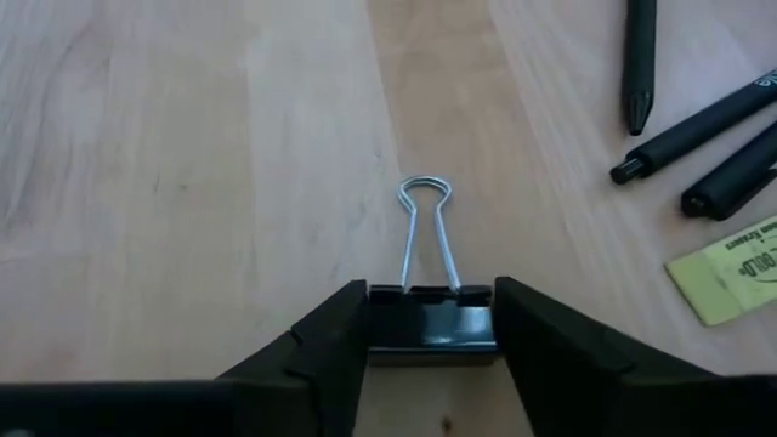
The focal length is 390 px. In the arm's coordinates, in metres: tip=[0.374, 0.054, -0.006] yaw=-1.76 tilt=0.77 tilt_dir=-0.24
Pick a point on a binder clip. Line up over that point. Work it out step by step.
Binder clip: at (431, 318)
Going straight down, the gripper lands at: (428, 290)
Error right in the image: about -0.001 m
Error up in the image: about -0.009 m
Image right, in the arm's axes = (cos(yaw), sin(yaw)) = (cos(-1.76), sin(-1.76)) = (-0.188, -0.982)
Image up, in the arm's axes = (-sin(yaw), cos(yaw)) = (0.982, -0.188)
Move = error right * image right + error up * image up = -0.001 * (-0.188, -0.982) + (-0.009) * (0.982, -0.188) = (-0.009, 0.003) m
New position = tip + move = (0.374, 0.054) + (-0.009, 0.003) = (0.365, 0.057) m
Length of the move = sqrt((-0.009)^2 + 0.003^2) = 0.009 m
Lined up to begin with (within 0.02 m)? 0.009 < 0.02, so yes
